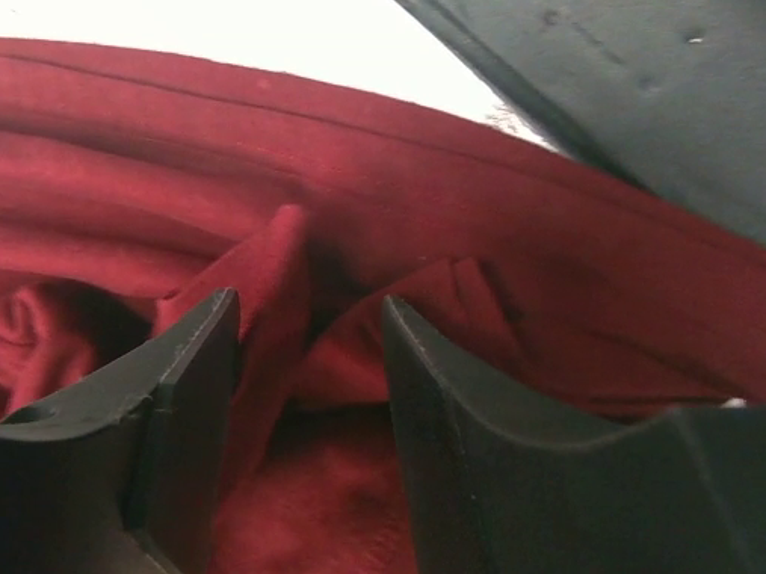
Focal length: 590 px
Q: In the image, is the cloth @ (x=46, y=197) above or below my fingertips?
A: Above
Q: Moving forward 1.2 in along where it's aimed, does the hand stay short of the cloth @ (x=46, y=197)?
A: Yes
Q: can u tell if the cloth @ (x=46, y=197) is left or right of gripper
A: Left
